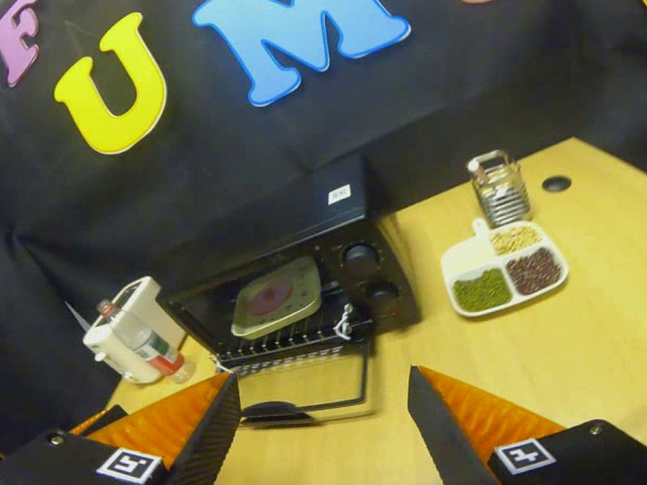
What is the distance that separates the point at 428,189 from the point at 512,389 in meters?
0.486

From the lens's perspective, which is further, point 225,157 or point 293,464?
point 225,157

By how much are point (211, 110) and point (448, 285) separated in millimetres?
554

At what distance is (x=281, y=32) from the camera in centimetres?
50.1

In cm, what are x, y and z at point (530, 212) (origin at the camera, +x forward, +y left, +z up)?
(50.3, -35.2, 5.6)

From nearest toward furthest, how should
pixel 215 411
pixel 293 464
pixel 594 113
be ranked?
pixel 215 411, pixel 293 464, pixel 594 113

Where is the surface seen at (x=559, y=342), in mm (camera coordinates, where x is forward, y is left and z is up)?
(290, -255, -124)

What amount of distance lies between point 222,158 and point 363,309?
1.482 ft

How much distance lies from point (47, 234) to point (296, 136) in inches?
32.19

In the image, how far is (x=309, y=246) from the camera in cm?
38.3

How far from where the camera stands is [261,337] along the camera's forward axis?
1.491 feet

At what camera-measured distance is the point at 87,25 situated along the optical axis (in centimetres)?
47.6

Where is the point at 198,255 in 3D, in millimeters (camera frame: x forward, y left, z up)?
(532, 204, -26)

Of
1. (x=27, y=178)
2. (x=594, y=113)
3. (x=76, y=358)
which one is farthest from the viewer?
(x=76, y=358)

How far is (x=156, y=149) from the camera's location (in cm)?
65.3

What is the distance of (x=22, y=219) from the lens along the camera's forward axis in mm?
748

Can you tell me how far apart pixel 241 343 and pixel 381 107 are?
20.08 inches

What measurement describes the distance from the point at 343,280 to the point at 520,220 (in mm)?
311

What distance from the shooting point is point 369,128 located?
1.975 ft

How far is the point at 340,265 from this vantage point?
38.5cm

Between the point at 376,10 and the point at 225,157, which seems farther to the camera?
the point at 225,157

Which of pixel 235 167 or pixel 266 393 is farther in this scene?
pixel 235 167

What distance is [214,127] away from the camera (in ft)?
2.037
